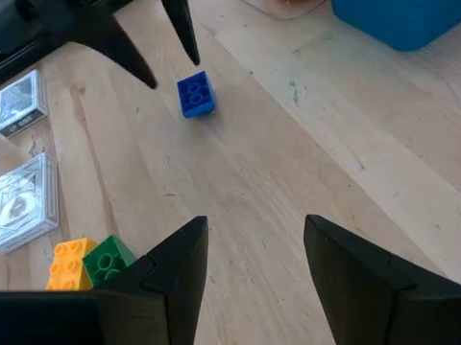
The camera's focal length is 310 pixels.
A gripper closing on the glossy blue brick near <197, 95> needs an opening of about 3.4 centimetres.
The scene depth at the glossy blue brick near <197, 95> is 30.3 centimetres.
By my estimate, the orange brick near <68, 278> is 24.3 centimetres from the camera.
